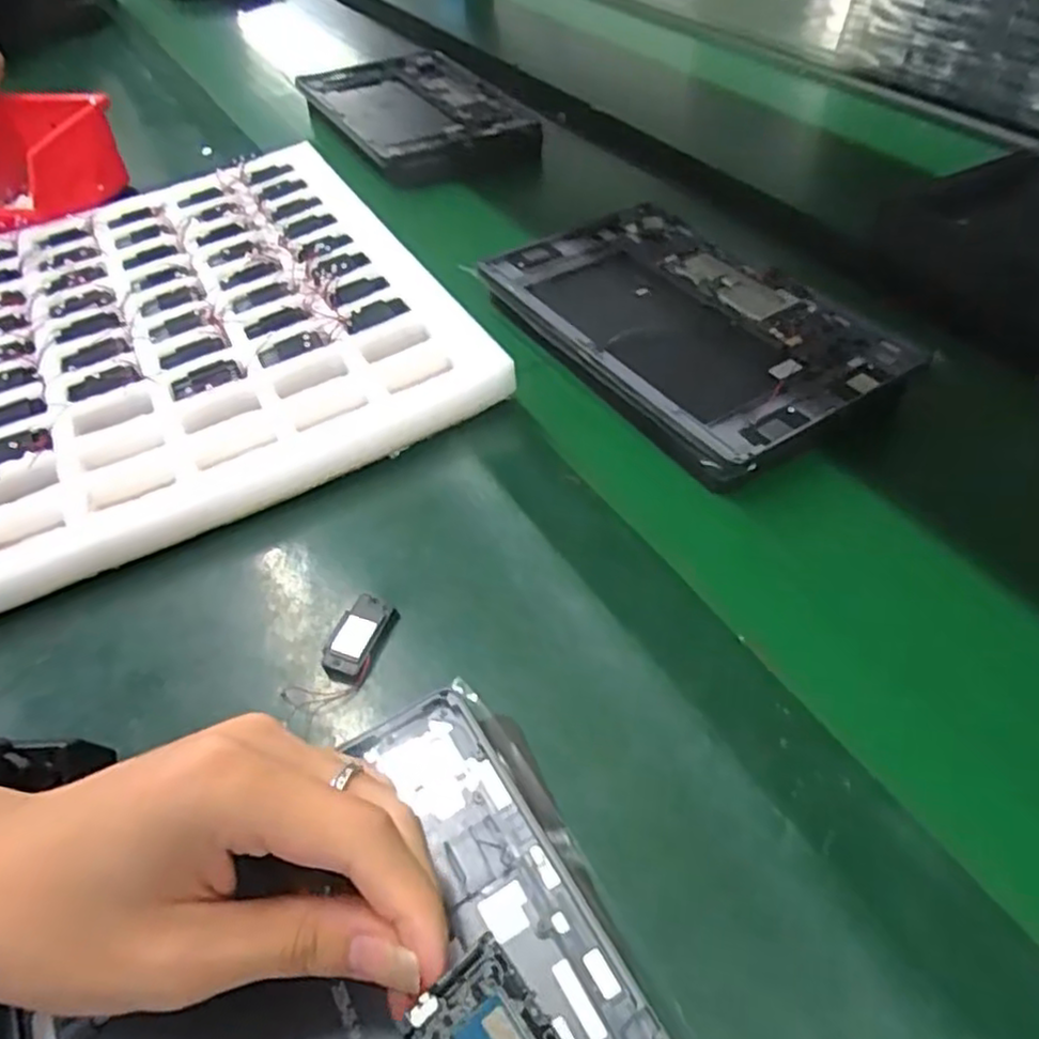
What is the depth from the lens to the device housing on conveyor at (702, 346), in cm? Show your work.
Opposite edges: (479, 264), (926, 360)
Real span across the line of sight ≈ 27.9 cm
Span in pixels = √((926 − 479)² + (360 − 264)²) = 457 px
Focal length ≈ 730 px
Distance from the camera = focal length × real span / span in pixels = 730 × 27.9 / 457 = 44.6 cm
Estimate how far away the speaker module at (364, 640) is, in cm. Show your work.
Opposite edges: (379, 598), (334, 681)
Real span across the line of sight ≈ 4.1 cm
Span in pixels = √((379 − 334)² + (681 − 598)²) = 94 px
Distance from the camera = focal length × real span / span in pixels = 730 × 4.1 / 94 = 31.8 cm
